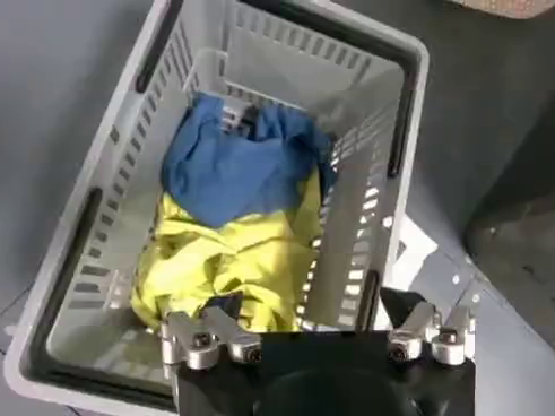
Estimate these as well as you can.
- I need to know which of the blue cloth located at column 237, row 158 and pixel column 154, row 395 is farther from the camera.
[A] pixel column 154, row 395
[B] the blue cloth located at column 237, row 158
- [B]
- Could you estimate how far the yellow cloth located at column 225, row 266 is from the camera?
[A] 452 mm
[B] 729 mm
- [A]
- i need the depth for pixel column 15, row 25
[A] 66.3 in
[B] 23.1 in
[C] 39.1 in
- [B]
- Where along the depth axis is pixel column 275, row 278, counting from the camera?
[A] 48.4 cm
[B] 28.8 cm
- [A]
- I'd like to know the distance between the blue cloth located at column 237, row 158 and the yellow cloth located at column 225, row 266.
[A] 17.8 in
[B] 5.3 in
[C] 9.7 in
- [B]
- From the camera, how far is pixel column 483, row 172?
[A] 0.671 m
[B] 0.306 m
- [A]
